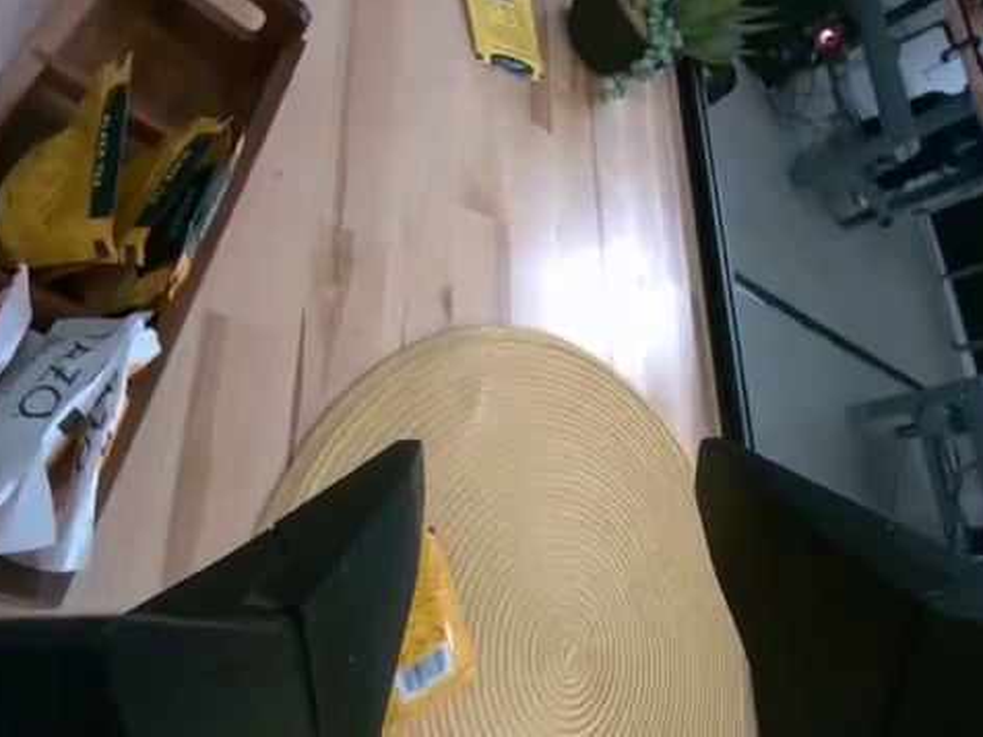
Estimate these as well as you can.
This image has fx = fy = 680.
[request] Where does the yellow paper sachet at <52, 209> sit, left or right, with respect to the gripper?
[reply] left
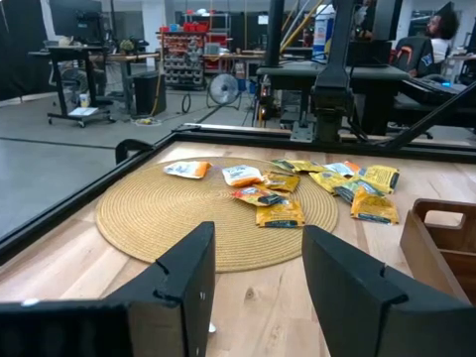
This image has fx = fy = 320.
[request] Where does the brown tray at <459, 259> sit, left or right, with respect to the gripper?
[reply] right
